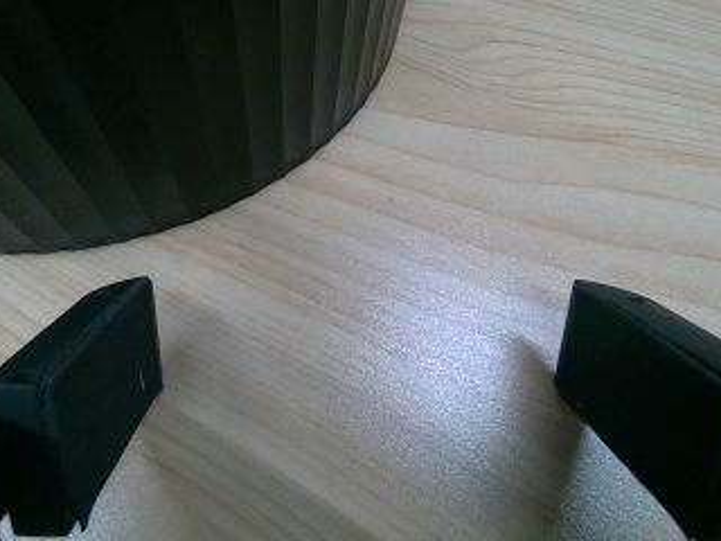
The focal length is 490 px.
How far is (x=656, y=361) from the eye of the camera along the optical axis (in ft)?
0.232

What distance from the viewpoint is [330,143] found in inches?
5.11

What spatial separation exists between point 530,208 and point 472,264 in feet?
0.077

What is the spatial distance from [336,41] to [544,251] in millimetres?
67

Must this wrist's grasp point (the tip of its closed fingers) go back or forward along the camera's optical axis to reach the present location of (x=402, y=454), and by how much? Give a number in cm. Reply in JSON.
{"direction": "back", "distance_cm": 1.8}

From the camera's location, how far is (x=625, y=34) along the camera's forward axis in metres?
0.161

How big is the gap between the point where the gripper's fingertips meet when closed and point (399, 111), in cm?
5.8

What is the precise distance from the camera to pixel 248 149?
105 mm

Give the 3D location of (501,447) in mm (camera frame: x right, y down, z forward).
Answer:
(27, 34, 98)

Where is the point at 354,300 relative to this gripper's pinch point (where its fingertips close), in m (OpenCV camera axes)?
(0.000, 0.000, -0.003)

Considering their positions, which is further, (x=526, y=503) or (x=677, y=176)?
(x=677, y=176)

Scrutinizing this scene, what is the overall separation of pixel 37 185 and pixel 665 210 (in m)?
0.143

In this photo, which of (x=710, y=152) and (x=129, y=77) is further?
(x=710, y=152)

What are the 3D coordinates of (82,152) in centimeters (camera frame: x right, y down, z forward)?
(-5.0, -2.1, 8.3)

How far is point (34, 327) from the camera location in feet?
0.327

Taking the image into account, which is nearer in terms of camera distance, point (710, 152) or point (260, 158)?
point (260, 158)

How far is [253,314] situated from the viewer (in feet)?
0.347

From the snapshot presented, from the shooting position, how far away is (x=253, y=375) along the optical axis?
99mm

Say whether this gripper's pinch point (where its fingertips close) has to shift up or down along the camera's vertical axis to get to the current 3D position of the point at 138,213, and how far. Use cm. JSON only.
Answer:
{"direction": "up", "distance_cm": 1.9}

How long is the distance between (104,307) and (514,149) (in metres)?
0.109

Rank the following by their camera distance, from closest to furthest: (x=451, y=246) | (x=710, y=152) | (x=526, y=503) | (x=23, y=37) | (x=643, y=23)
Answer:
(x=23, y=37) → (x=526, y=503) → (x=451, y=246) → (x=710, y=152) → (x=643, y=23)

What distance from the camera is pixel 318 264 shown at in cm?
11.3

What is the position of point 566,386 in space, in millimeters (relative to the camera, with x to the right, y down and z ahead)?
(41, 23, 102)

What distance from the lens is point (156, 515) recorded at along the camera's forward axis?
0.281ft

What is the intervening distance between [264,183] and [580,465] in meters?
0.090

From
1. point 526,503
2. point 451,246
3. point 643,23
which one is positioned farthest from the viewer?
point 643,23

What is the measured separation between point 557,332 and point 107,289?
0.298 ft
